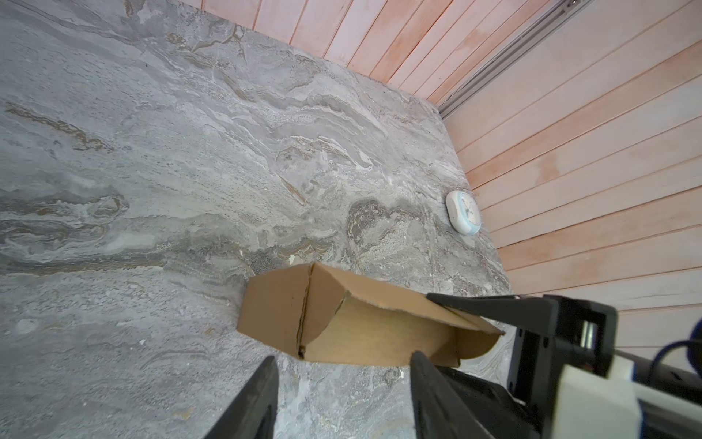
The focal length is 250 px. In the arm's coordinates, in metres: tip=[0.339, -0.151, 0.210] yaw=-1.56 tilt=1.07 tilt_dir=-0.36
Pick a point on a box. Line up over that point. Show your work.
Box: at (327, 314)
Spot straight below the gripper: (227, 368)
Error right in the picture ~ 0.004 m
Error up in the picture ~ 0.022 m
Picture right, in the arm's axes = (cos(yaw), sin(yaw)) = (cos(-1.56), sin(-1.56)) = (0.011, -1.000)
Picture up, in the arm's axes = (-sin(yaw), cos(yaw)) = (1.000, 0.011)
Move = error right * picture right + error up * picture up = 0.004 * (0.011, -1.000) + 0.022 * (1.000, 0.011) = (0.022, -0.004) m
Target = tip + move = (0.339, -0.151) + (0.022, -0.004) = (0.361, -0.155) m
Length of the move = sqrt(0.022**2 + (-0.004)**2) = 0.022 m
Lined up before moving (within 0.02 m)? 0.022 >= 0.02, so no
